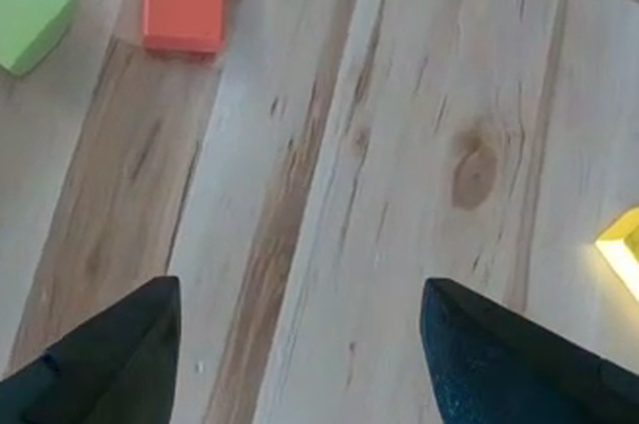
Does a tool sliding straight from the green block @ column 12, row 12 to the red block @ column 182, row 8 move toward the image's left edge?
No
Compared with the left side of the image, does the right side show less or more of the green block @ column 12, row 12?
Less
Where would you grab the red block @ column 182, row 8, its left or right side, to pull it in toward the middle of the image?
Right
